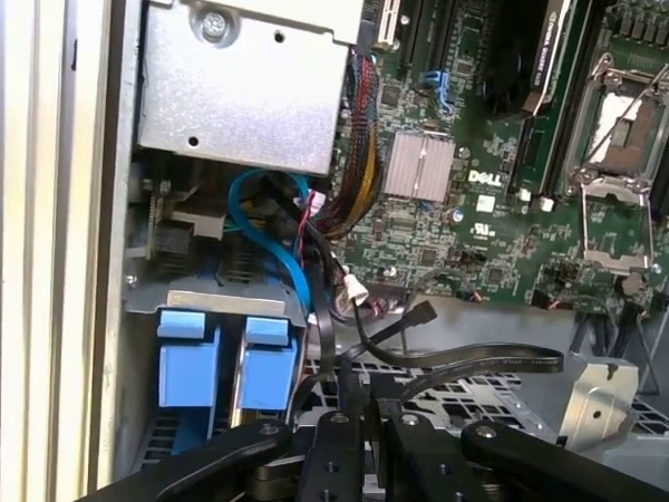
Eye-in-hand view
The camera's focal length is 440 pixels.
### Pixel column 435, row 472 and pixel column 297, row 355: which one is nearer to the camera?
A. pixel column 435, row 472 B. pixel column 297, row 355
A. pixel column 435, row 472

### is pixel column 265, row 3 behind pixel column 636, row 100 depth-wise
A. Yes B. No
B. No

### What depth would a depth sensor at the camera report for pixel column 578, row 314?
A. 27 inches B. 15 inches
B. 15 inches

### Ranking pixel column 152, row 30 and pixel column 634, row 65 by distance from the camera, which comes out farther?
A. pixel column 152, row 30 B. pixel column 634, row 65
B. pixel column 634, row 65

### Please determine how far apart pixel column 578, row 314 and pixel column 435, row 472 are.
A. 8 inches B. 22 inches C. 14 inches D. 5 inches
C. 14 inches

